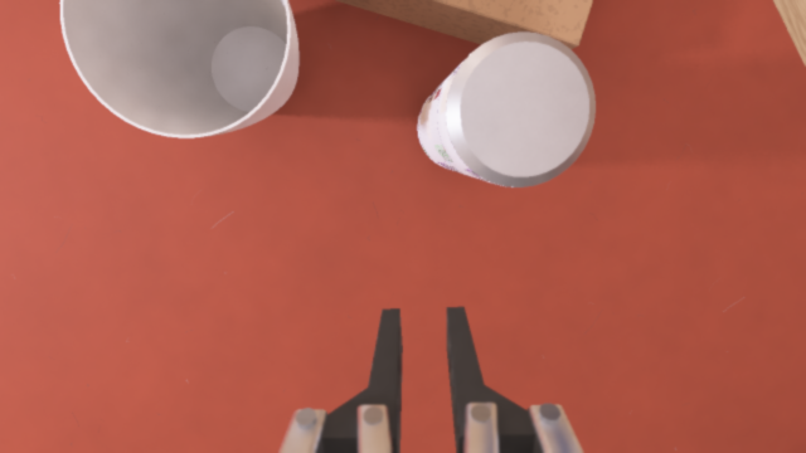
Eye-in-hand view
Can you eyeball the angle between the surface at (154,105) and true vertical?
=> 7°
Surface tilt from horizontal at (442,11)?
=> 90°
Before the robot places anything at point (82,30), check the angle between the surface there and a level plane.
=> 86°
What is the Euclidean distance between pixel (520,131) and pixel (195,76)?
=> 19.2 cm
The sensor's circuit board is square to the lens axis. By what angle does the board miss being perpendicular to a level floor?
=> 80°
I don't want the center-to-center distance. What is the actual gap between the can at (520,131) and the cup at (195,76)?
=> 6.0 cm
